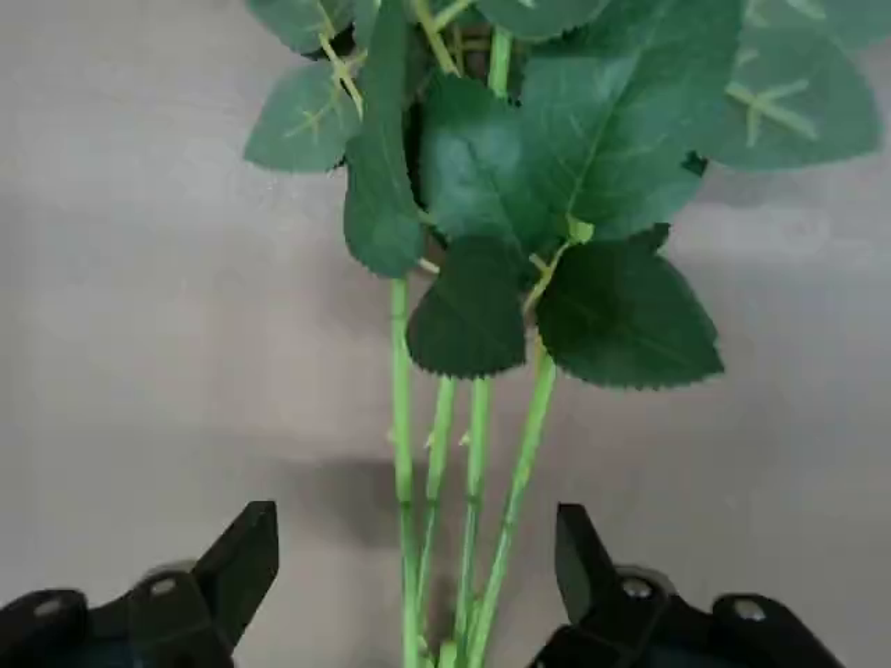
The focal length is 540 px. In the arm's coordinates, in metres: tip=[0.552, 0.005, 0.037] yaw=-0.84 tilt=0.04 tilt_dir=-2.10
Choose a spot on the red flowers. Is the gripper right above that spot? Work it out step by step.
Red flowers: pixel (474, 461)
Spot straight below the gripper: (424, 468)
Offset right in the picture ≈ 0.017 m
Offset up in the picture ≈ 0.004 m
Picture right, in the arm's axes = (cos(yaw), sin(yaw)) = (cos(-0.84), sin(-0.84)) = (0.667, -0.745)
Picture up, in the arm's axes = (-sin(yaw), cos(yaw)) = (0.745, 0.667)
Move = offset right * picture right + offset up * picture up = 0.017 * (0.667, -0.745) + 0.004 * (0.745, 0.667) = (0.014, -0.010) m
Goal = tip + move = (0.552, 0.005) + (0.014, -0.010) = (0.566, -0.005) m
Length of the move = sqrt(0.014^2 + (-0.010)^2) = 0.017 m
Lined up (within 0.02 m)? 0.017 < 0.02, so yes
